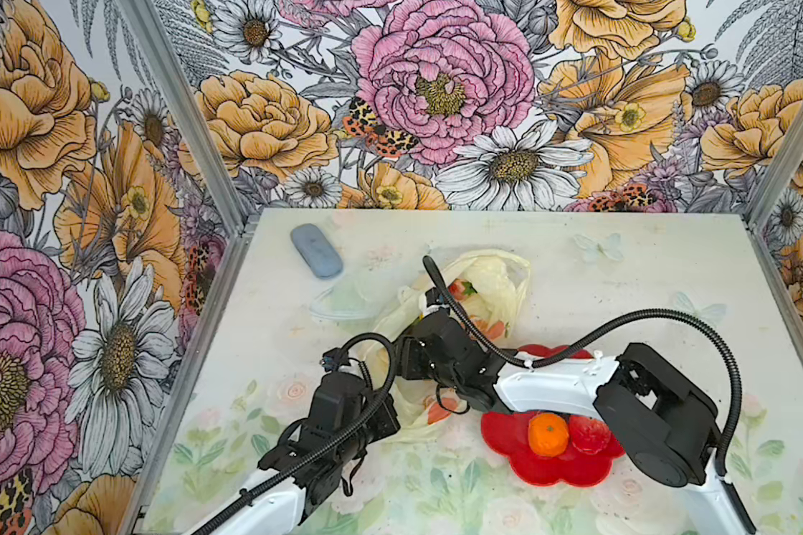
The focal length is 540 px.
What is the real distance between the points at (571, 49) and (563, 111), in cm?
12.6
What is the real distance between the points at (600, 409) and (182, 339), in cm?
86.2
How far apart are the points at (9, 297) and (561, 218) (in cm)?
97.5
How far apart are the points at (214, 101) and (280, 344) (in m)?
0.48
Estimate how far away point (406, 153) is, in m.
1.15
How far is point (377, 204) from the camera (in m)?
1.26
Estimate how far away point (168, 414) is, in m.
0.99
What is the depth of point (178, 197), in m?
1.04
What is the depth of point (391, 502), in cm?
84.6
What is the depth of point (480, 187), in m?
1.22
